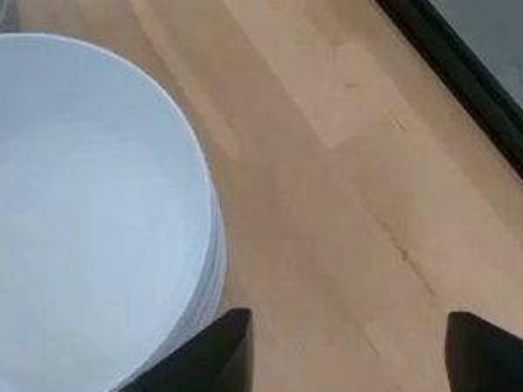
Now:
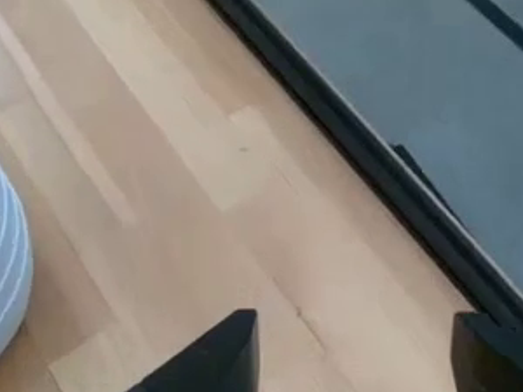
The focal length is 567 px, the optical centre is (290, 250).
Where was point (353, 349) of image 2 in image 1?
[460, 297]
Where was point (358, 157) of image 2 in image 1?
[473, 97]
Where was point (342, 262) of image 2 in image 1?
[452, 207]
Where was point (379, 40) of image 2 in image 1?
out of view
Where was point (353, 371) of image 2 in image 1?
hidden
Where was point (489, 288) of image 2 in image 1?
out of view
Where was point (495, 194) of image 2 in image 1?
out of view
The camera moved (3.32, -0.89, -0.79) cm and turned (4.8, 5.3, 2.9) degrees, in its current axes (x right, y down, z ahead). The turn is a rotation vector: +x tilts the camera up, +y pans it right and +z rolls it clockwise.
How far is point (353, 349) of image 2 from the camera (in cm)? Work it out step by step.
In image 1: (460, 297)
Lens distortion: small
Without the rotation = (460, 297) rotated by (-4.8, -5.3, -2.9) degrees = (409, 336)
Shift in x = 409 − 353 = 56 px
Pixels from centre = 409 − 290 = 119 px
Depth = (focal length × move right − pixels from centre × move ahead) / shift = (567 × 3.32 − 119 × (-0.79)) / 56 = (1882.44 − (-94.01)) / 56 = 1976.45 / 56 = 35.3 cm
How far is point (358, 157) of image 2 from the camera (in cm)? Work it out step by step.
In image 1: (473, 97)
Lens distortion: small
Without the rotation = (473, 97) rotated by (-4.8, -5.3, -2.9) degrees = (407, 143)
Shift in x = 407 − 358 = 49 px
Pixels from centre = 407 − 290 = 117 px
Depth = (focal length × move right − pixels from centre × move ahead) / shift = (567 × 3.32 − 117 × (-0.79)) / 49 = (1882.44 − (-92.43)) / 49 = 1974.87 / 49 = 40.3 cm
